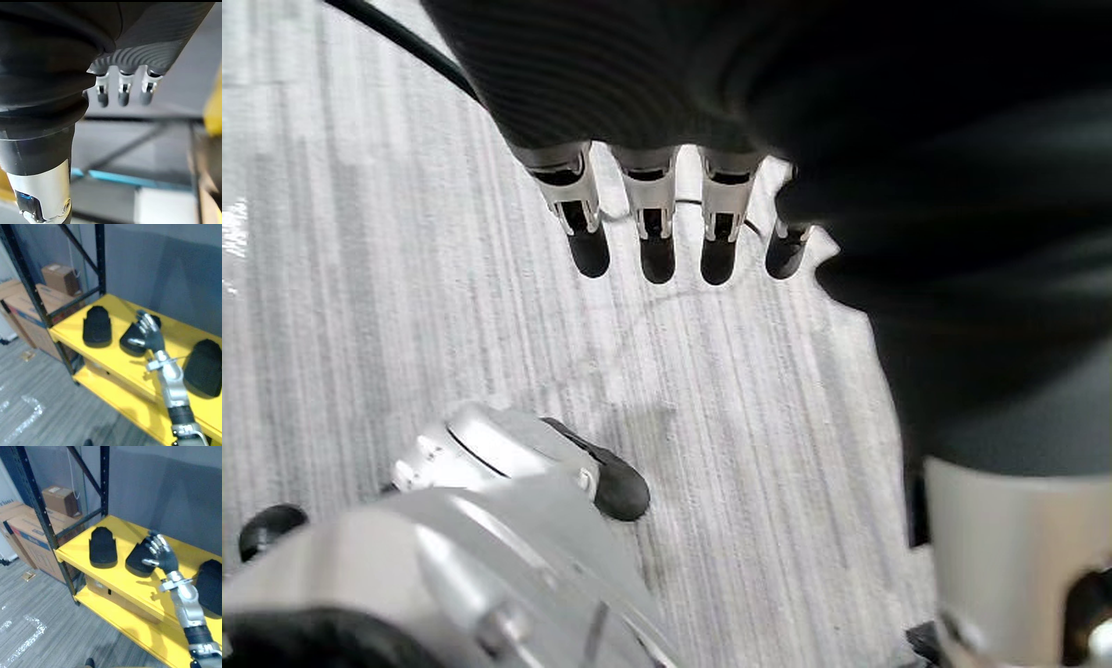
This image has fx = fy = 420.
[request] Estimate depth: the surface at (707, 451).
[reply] 57.1 cm
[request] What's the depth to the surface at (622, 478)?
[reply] 52.8 cm
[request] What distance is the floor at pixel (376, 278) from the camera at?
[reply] 51.4 cm
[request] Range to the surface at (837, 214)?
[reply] 5.9 cm
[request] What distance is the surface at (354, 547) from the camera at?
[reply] 12.7 cm
